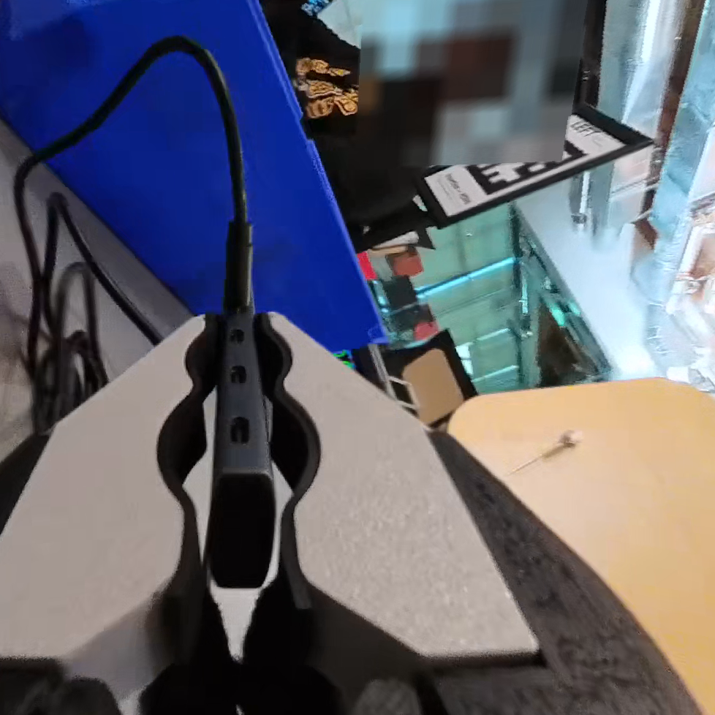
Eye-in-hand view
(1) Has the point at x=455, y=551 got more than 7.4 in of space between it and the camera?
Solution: No
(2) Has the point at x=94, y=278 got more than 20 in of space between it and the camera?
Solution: No
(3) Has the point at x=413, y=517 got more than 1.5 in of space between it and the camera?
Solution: Yes
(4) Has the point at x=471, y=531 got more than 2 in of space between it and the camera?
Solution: Yes
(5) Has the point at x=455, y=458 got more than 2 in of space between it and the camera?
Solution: Yes
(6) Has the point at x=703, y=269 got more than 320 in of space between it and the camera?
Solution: No
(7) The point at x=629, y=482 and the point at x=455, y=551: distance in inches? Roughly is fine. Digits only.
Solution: 16
